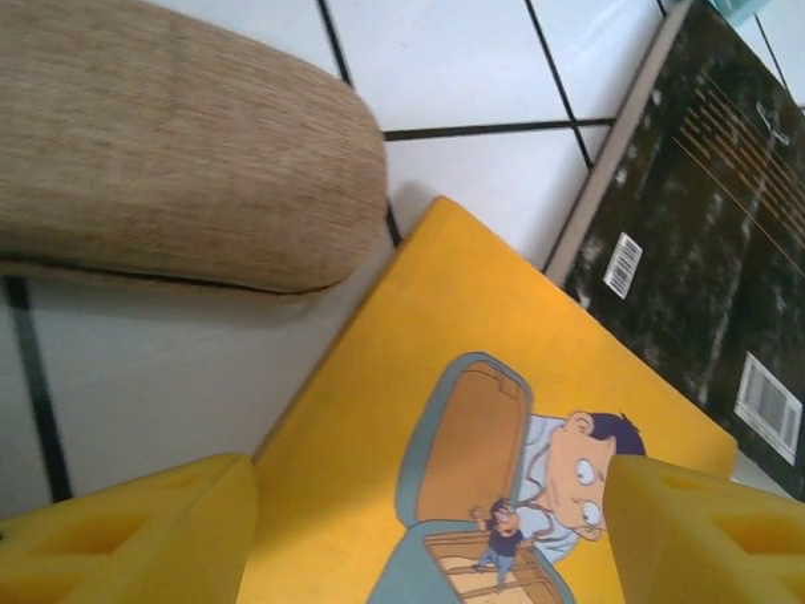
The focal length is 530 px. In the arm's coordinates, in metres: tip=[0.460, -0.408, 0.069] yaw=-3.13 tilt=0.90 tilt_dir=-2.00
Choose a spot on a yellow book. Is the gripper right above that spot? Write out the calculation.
Yellow book: at (400, 420)
Where the gripper would land: (348, 475)
Offset right in the image ≈ 0.013 m
Offset up in the image ≈ 0.014 m
Image right, in the arm's axes = (cos(yaw), sin(yaw)) = (cos(-3.13), sin(-3.13)) = (-1.000, -0.012)
Image up, in the arm's axes = (-sin(yaw), cos(yaw)) = (0.012, -1.000)
Move = offset right × image right + offset up × image up = 0.013 × (-1.000, -0.012) + 0.014 × (0.012, -1.000) = (-0.013, -0.014) m
Goal = tip + move = (0.460, -0.408) + (-0.013, -0.014) = (0.447, -0.422) m
Length of the move = √((-0.013)² + (-0.014)²) = 0.019 m
Lined up (within 0.02 m)? 0.019 < 0.02, so yes
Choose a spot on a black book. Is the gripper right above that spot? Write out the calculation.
Black book: at (717, 221)
Where the gripper would land: (348, 475)
Offset right in the image ≈ 0.160 m
Offset up in the image ≈ 0.102 m
Image right, in the arm's axes = (cos(yaw), sin(yaw)) = (cos(-3.13), sin(-3.13)) = (-1.000, -0.012)
Image up, in the arm's axes = (-sin(yaw), cos(yaw)) = (0.012, -1.000)
Move = offset right × image right + offset up × image up = 0.160 × (-1.000, -0.012) + 0.102 × (0.012, -1.000) = (-0.159, -0.104) m
Goal = tip + move = (0.460, -0.408) + (-0.159, -0.104) = (0.301, -0.512) m
Length of the move = √((-0.159)² + (-0.104)²) = 0.190 m
Lined up (within 0.02 m)? 0.190 ≥ 0.02, so no
